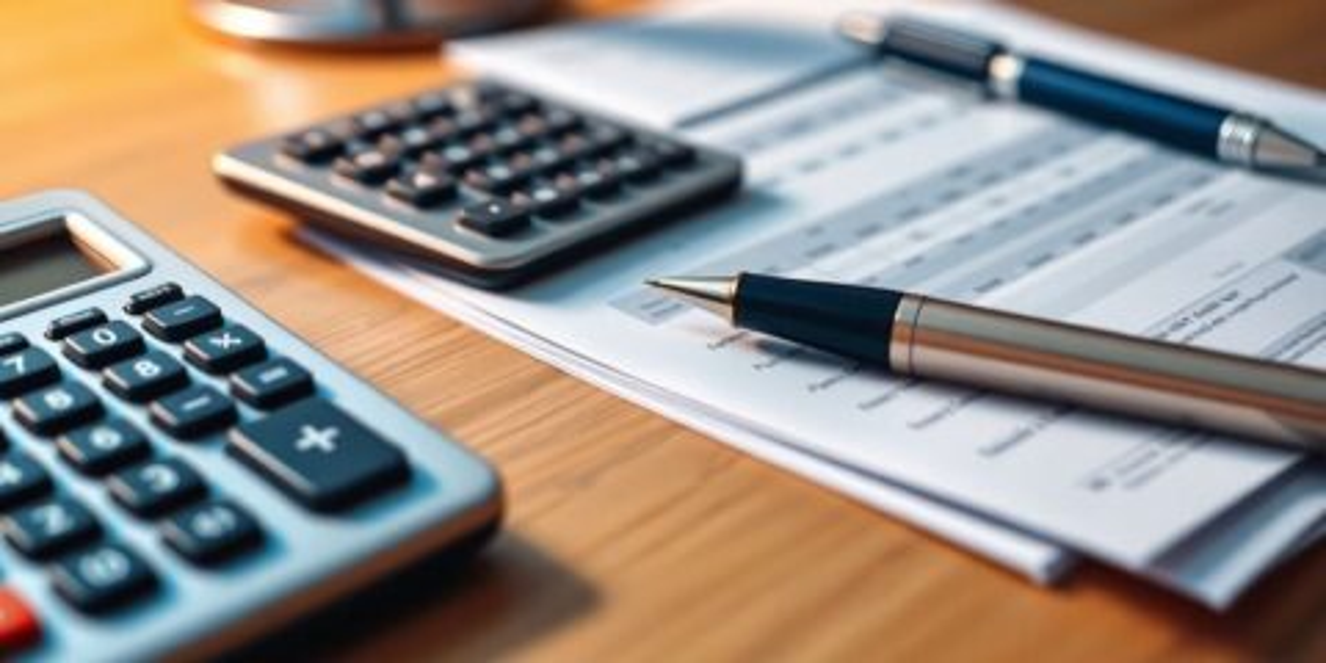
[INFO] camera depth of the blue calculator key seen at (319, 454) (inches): 15.8
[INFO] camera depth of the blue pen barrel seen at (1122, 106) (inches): 21.9
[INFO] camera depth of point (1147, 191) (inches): 20.7
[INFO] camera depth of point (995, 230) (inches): 20.0
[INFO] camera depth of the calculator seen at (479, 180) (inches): 19.8
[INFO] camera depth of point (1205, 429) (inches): 16.7
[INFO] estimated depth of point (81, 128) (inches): 22.8
